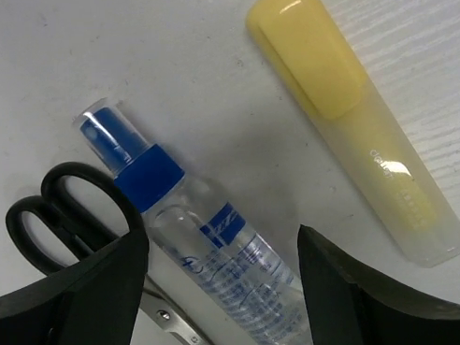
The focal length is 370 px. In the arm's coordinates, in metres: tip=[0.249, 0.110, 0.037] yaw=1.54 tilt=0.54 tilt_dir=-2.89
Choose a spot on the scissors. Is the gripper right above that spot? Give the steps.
Scissors: at (80, 232)
Spot straight below the gripper: (222, 236)
Offset right in the picture ≈ -0.068 m
Offset up in the picture ≈ -0.006 m
Picture right, in the arm's axes = (cos(yaw), sin(yaw)) = (cos(1.54), sin(1.54)) = (0.031, 1.000)
Picture up, in the arm's axes = (-sin(yaw), cos(yaw)) = (-1.000, 0.031)
Move = offset right × picture right + offset up × picture up = -0.068 × (0.031, 1.000) + (-0.006) × (-1.000, 0.031) = (0.004, -0.068) m
New position = tip + move = (0.249, 0.110) + (0.004, -0.068) = (0.253, 0.042) m
Length of the move = √(0.004² + (-0.068)²) = 0.068 m
Lined up (within 0.02 m)? 0.068 ≥ 0.02, so no
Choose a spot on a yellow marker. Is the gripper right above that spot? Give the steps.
Yellow marker: at (291, 24)
Spot straight below the gripper: (222, 236)
Offset right in the picture ≈ 0.025 m
Offset up in the picture ≈ 0.078 m
Picture right, in the arm's axes = (cos(yaw), sin(yaw)) = (cos(1.54), sin(1.54)) = (0.031, 1.000)
Picture up, in the arm's axes = (-sin(yaw), cos(yaw)) = (-1.000, 0.031)
Move = offset right × picture right + offset up × picture up = 0.025 × (0.031, 1.000) + 0.078 × (-1.000, 0.031) = (-0.077, 0.027) m
New position = tip + move = (0.249, 0.110) + (-0.077, 0.027) = (0.172, 0.137) m
Length of the move = √((-0.077)² + 0.027²) = 0.082 m
Lined up (within 0.02 m)? 0.082 ≥ 0.02, so no
